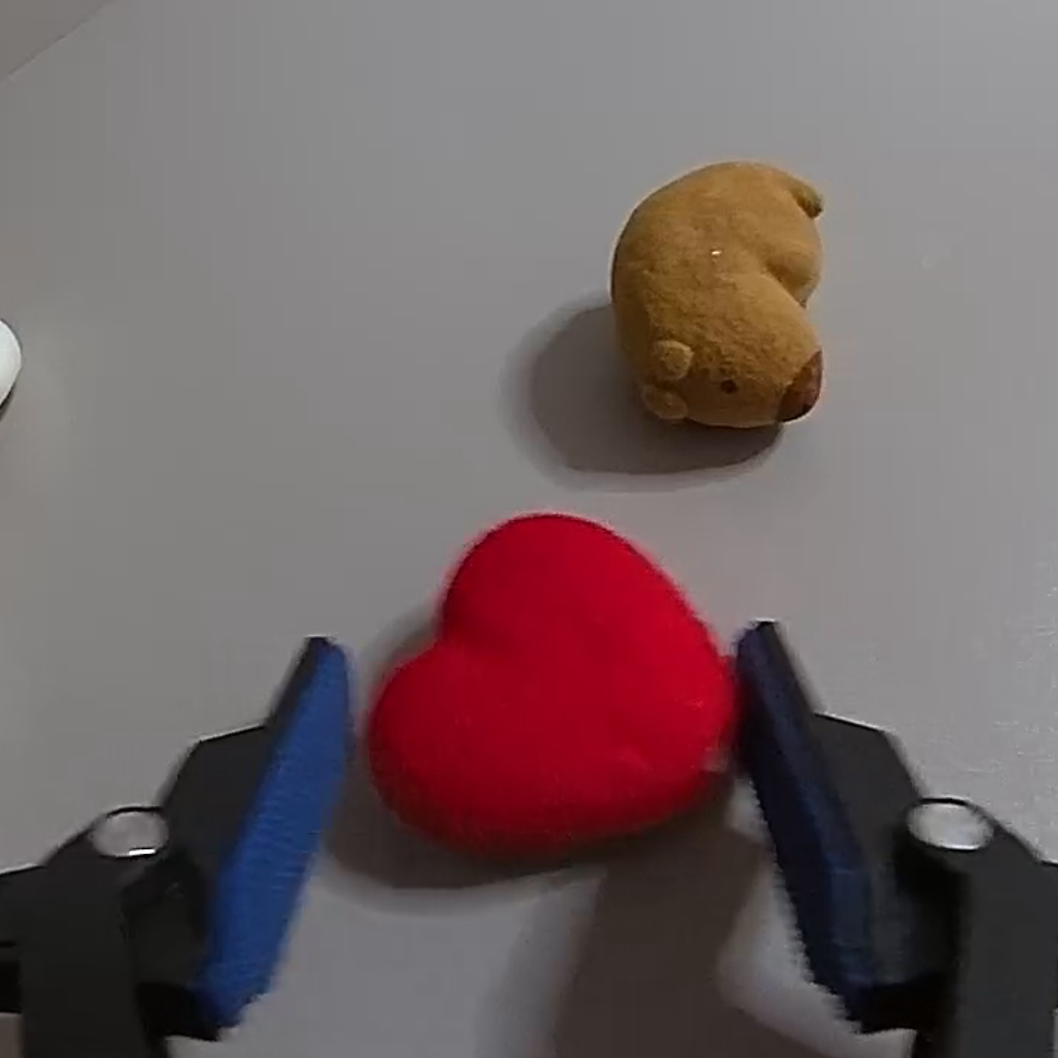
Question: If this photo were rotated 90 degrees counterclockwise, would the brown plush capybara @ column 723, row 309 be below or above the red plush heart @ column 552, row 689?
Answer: above

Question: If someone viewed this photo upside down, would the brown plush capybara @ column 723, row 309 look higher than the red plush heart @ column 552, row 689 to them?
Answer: no

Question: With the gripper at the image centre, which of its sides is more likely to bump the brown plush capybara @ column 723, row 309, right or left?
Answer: right

